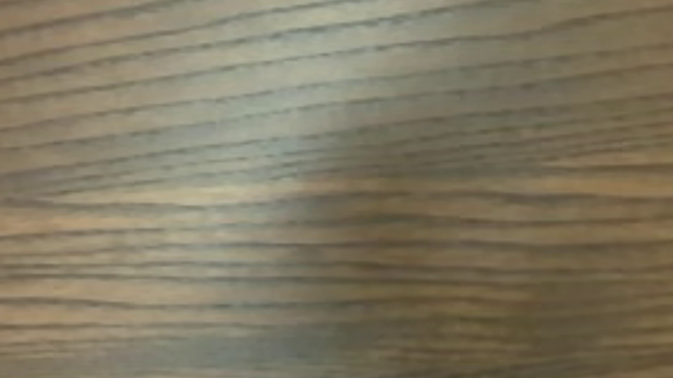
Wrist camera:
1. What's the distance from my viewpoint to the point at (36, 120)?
11.5 in
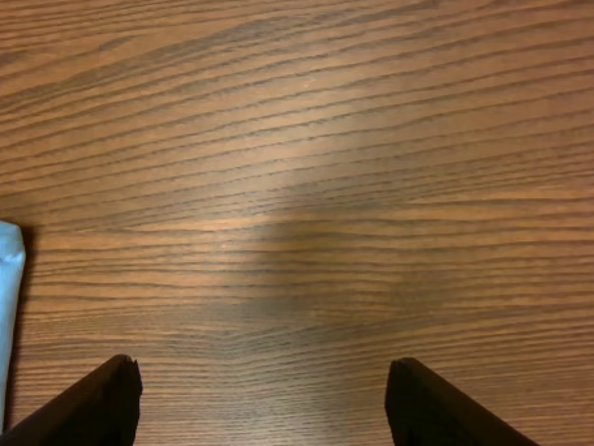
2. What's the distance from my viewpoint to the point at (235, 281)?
10.6 in
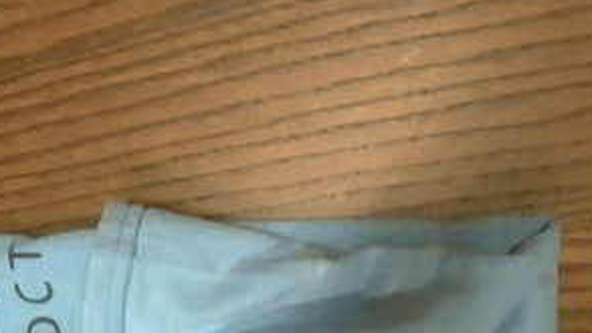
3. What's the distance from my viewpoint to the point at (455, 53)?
10.5 in
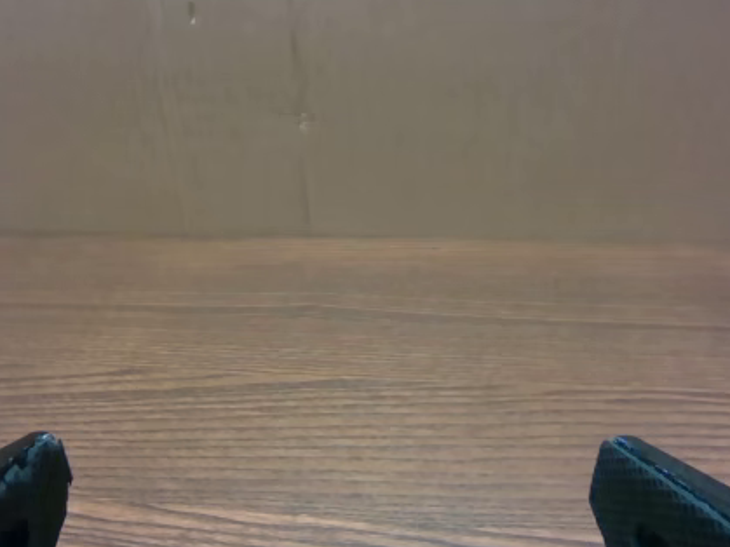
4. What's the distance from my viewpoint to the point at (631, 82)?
21.5 in
